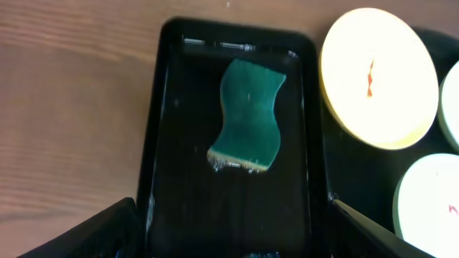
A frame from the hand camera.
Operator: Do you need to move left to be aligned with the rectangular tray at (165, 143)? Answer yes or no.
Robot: yes
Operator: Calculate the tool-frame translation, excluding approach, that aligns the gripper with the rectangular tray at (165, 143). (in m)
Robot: 0.074 meters to the left; 0.058 meters down
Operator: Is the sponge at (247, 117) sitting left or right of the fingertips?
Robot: right
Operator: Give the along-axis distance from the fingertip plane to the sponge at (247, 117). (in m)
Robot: approximately 0.166 meters
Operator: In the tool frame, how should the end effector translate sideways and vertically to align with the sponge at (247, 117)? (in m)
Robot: 0.018 meters to the right; 0.029 meters down
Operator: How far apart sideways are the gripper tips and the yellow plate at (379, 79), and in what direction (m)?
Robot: 0.200 meters to the right
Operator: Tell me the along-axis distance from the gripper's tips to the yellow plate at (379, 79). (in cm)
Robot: approximately 24.0 centimeters
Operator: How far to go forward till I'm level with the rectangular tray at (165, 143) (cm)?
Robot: approximately 15.9 centimeters
